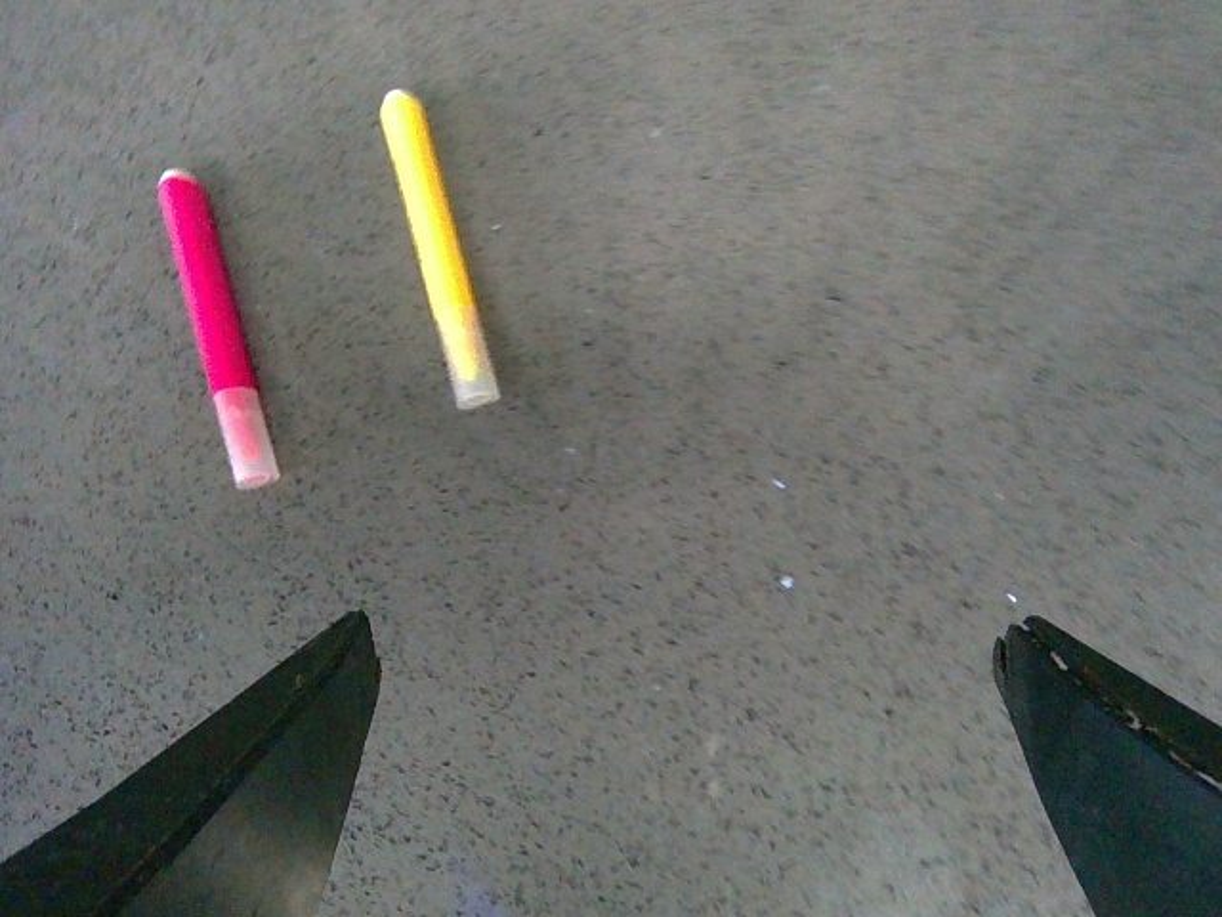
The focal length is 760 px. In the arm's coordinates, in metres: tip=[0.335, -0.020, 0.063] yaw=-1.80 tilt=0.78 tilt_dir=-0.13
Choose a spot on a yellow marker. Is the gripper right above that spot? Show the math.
Yellow marker: at (405, 125)
Where the gripper would land: (682, 654)
Error right in the image ≈ -0.103 m
Error up in the image ≈ 0.197 m
Image right, in the arm's axes = (cos(yaw), sin(yaw)) = (cos(-1.80), sin(-1.80)) = (-0.227, -0.974)
Image up, in the arm's axes = (-sin(yaw), cos(yaw)) = (0.974, -0.227)
Move = error right × image right + error up × image up = -0.103 × (-0.227, -0.974) + 0.197 × (0.974, -0.227) = (0.215, 0.056) m
New position = tip + move = (0.335, -0.020) + (0.215, 0.056) = (0.550, 0.036) m
Distance to move = √(0.215² + 0.056²) = 0.222 m
Lined up (within 0.02 m)? 0.222 ≥ 0.02, so no
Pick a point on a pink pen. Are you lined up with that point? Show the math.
Pink pen: at (184, 201)
Where the gripper would land: (682, 654)
Error right in the image ≈ -0.190 m
Error up in the image ≈ 0.167 m
Image right, in the arm's axes = (cos(yaw), sin(yaw)) = (cos(-1.80), sin(-1.80)) = (-0.227, -0.974)
Image up, in the arm's axes = (-sin(yaw), cos(yaw)) = (0.974, -0.227)
Move = error right × image right + error up × image up = -0.190 × (-0.227, -0.974) + 0.167 × (0.974, -0.227) = (0.206, 0.147) m
New position = tip + move = (0.335, -0.020) + (0.206, 0.147) = (0.541, 0.127) m
Distance to move = √(0.206² + 0.147²) = 0.253 m
Lined up (within 0.02 m)? 0.253 ≥ 0.02, so no
